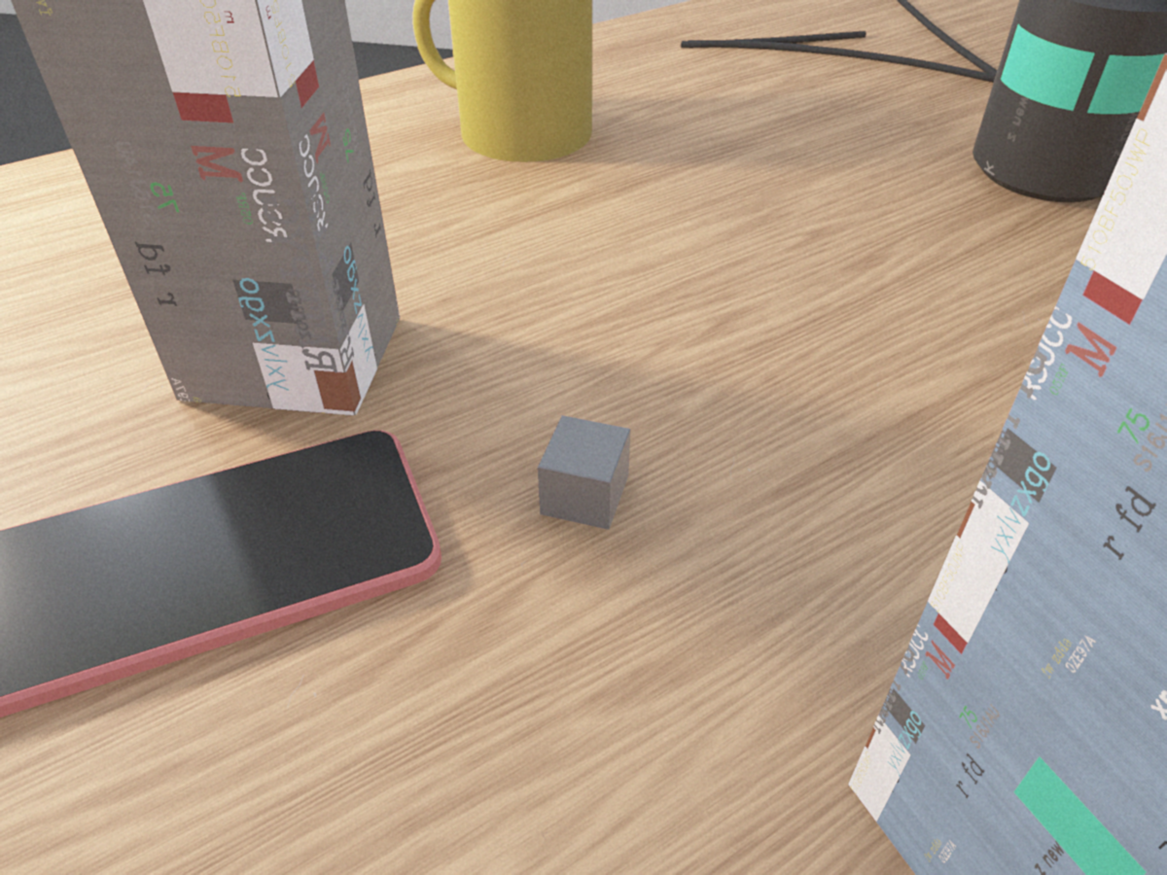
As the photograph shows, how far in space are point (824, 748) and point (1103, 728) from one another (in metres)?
0.109

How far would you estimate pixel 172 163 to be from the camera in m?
0.292

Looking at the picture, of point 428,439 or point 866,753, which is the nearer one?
point 866,753

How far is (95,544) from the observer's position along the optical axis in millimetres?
303

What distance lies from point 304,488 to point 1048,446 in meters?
0.246

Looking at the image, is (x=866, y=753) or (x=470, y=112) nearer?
(x=866, y=753)

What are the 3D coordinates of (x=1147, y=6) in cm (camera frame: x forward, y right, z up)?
(41.0, 25.4, 19.5)

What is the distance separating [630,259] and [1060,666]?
315mm

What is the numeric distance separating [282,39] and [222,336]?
0.117 meters

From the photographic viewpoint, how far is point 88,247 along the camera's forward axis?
17.81 inches

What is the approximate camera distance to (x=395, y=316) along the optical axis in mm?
400

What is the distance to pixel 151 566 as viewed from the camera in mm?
296

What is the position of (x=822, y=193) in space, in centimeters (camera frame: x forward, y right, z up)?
(49.0, 12.9, 13.1)

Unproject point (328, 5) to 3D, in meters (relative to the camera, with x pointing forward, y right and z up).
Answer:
(0.301, -0.085, 0.143)

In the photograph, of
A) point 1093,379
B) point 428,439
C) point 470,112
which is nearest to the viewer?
point 1093,379

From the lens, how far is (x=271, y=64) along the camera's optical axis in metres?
0.265

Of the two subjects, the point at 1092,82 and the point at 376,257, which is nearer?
the point at 376,257

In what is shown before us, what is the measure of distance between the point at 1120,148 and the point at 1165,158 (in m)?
0.407

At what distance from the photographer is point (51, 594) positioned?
288 mm

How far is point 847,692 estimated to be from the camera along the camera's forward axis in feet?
0.891

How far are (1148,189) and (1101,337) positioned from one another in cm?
2.3

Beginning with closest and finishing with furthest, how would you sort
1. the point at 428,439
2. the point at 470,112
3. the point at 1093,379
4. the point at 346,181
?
the point at 1093,379 → the point at 346,181 → the point at 428,439 → the point at 470,112

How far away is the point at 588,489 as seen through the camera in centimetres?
30.6
